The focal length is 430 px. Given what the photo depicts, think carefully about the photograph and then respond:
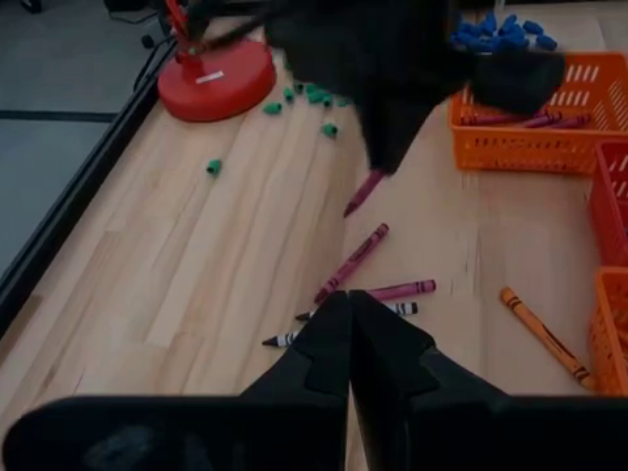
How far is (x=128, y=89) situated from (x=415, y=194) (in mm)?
2251

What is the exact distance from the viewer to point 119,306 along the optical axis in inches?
14.29

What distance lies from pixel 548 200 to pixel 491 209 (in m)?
0.05

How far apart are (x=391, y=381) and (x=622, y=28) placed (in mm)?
610

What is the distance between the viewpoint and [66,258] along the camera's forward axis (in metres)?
0.41

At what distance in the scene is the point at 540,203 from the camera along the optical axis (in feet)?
1.18

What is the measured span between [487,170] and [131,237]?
13.51 inches

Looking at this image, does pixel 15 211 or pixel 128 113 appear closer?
pixel 128 113

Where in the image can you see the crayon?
[364, 192]

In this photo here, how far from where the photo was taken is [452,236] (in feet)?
1.17

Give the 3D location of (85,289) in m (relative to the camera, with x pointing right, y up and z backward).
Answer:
(-0.205, -0.049, -0.379)

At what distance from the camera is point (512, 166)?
14.95 inches

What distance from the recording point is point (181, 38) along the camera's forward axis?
48.9 centimetres

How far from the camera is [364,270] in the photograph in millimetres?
348

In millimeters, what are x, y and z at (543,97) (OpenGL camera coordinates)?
(110, 66, -201)

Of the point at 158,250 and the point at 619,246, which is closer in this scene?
the point at 619,246

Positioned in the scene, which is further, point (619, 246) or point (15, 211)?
point (15, 211)

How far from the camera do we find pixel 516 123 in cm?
41.0
